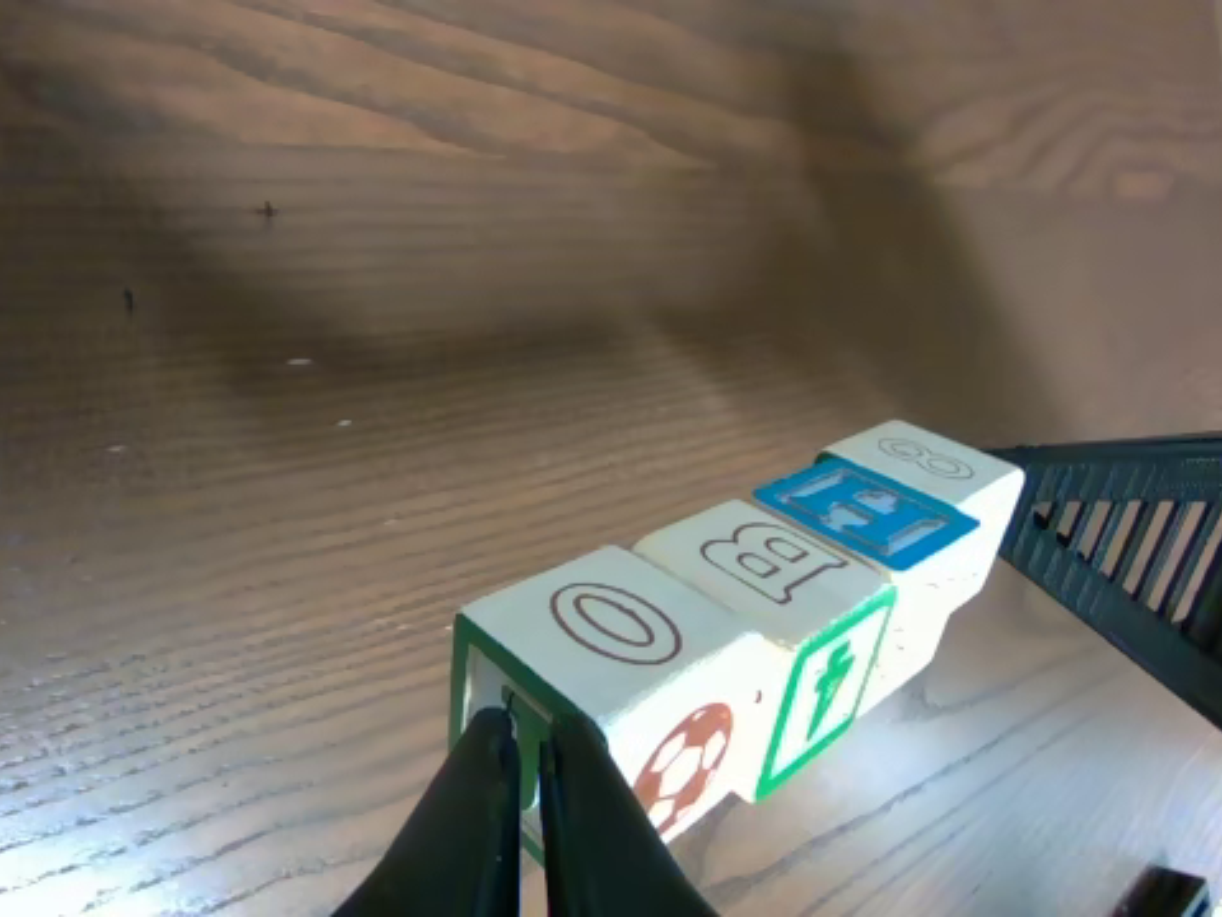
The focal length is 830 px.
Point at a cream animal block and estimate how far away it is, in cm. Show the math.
Position in the image: (800, 589)
Endpoints: (737, 503), (833, 739)
Apparent span = √((833 − 737)² + (739 − 503)²) = 255 px
Real span ≈ 3.8 cm
Distance = focal length × real span / apparent span = 830 × 3.8 / 255 = 12.4 cm
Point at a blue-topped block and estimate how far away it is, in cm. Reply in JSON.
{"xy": [879, 518], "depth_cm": 13.2}
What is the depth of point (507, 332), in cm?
23.0
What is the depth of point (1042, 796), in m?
0.396
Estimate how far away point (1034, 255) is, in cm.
43.2
